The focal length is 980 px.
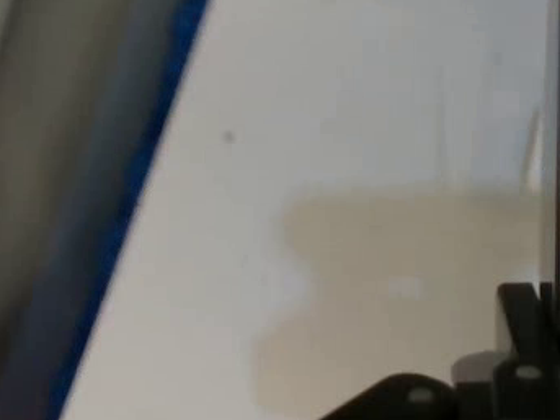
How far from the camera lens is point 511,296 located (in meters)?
0.175

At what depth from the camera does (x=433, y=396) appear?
0.436ft

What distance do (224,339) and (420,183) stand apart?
0.322ft

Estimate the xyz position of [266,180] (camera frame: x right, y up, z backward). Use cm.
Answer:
(-0.5, 1.1, -38.0)

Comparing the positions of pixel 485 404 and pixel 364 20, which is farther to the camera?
pixel 364 20

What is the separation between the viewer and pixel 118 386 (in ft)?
1.327

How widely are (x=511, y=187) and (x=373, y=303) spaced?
2.64 inches

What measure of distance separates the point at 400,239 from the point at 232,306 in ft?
0.237

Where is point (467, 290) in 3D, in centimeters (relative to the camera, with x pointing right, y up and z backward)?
(6.7, -2.9, -35.2)

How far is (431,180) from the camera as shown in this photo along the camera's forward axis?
35.6cm

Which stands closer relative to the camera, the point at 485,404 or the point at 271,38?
the point at 485,404

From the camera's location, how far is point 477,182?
0.350 metres

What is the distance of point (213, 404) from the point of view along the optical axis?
1.277ft

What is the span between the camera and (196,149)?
39.0cm

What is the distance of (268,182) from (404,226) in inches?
2.21

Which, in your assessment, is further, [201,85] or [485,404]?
[201,85]

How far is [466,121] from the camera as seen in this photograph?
0.351 m

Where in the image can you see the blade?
(557, 89)
